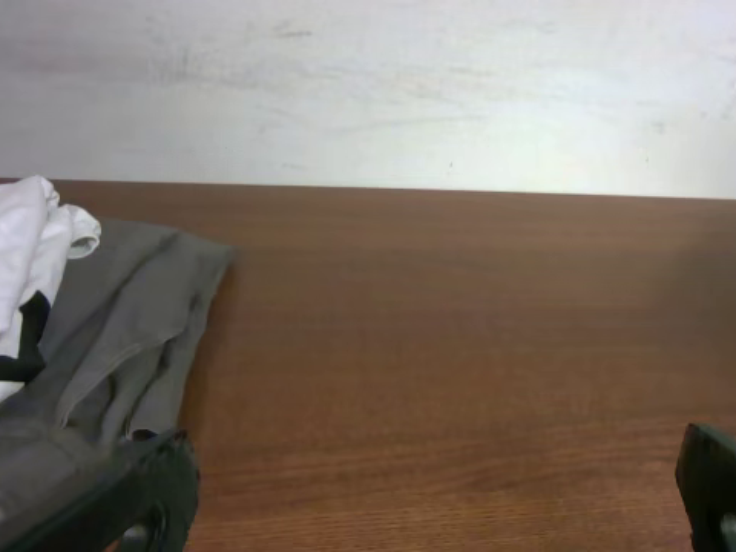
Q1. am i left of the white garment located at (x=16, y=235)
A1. No

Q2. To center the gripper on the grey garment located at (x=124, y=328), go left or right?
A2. left

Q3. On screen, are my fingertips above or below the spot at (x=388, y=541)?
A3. Above

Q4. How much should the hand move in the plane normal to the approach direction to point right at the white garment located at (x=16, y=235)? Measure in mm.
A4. 247 left, then 32 down

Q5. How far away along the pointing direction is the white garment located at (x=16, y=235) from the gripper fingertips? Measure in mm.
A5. 196

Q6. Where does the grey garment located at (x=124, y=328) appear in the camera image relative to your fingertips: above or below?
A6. Above

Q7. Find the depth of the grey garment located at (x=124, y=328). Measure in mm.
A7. 294

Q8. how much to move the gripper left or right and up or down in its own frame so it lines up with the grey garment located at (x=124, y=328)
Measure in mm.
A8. 188 left, then 85 down

